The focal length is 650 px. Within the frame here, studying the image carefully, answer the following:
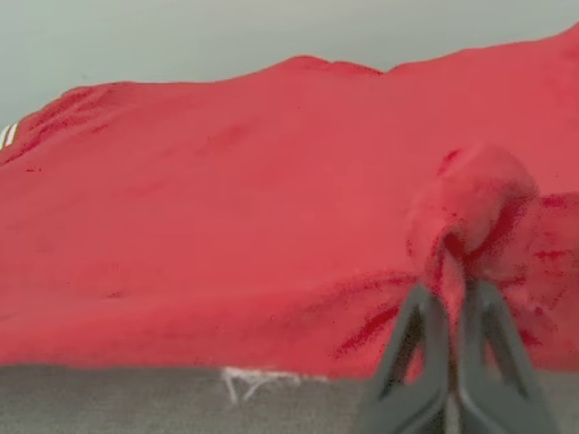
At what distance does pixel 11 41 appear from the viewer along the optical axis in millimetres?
682

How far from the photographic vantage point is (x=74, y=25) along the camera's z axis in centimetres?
64.0

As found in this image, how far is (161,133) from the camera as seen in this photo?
1.301 feet

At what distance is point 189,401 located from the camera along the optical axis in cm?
23.5

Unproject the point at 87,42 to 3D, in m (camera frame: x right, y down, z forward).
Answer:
(-0.176, -0.156, 0.651)

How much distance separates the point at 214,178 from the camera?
318 millimetres

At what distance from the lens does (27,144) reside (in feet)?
1.466

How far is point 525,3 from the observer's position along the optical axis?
46.3cm

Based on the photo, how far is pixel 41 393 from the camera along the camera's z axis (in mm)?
270

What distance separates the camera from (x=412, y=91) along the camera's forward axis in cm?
32.9

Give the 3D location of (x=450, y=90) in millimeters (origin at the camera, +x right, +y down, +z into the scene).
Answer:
(79, -63, 314)
